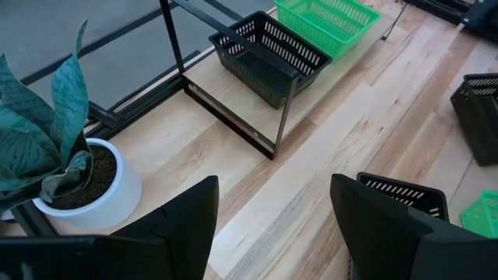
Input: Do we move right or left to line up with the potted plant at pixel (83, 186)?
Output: Left
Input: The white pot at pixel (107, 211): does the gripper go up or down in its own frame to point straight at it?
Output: Down
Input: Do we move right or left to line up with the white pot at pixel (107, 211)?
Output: Left
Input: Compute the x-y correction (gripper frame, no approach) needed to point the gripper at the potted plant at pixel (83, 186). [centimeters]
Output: 19.6 centimeters left, 8.4 centimeters down
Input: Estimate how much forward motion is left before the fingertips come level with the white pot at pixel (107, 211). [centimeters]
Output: Approx. 15.1 centimeters
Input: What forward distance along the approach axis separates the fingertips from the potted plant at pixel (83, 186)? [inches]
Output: Approx. 5.7 inches
